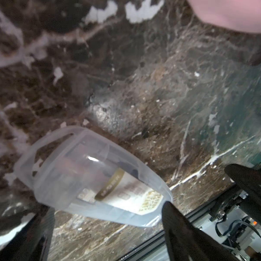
I'm trying to tell which is farther from the camera, the point at x=234, y=73 or the point at x=181, y=100. point at x=234, y=73
Is the camera more than 20 centimetres away from the point at x=104, y=116? no
Distance of the point at x=205, y=159 relative to the point at x=234, y=73, in cm? Digits only. 9.6
What's the depth of the point at x=205, y=213 in this frame, in cm? Digits only. 32.9
Of the point at x=130, y=216 and the point at x=205, y=159, which sits deeper in the scene? point at x=205, y=159
